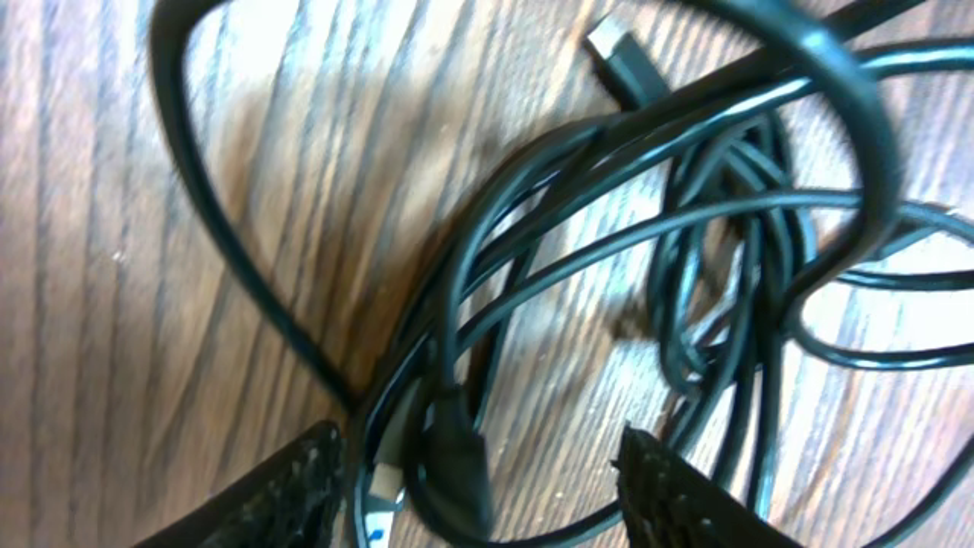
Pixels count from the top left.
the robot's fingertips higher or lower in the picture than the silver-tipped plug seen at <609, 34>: lower
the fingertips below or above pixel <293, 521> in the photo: above
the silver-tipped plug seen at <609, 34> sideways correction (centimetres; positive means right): 3.0
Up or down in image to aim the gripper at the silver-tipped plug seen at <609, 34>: up
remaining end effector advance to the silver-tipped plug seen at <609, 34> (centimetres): 6.0
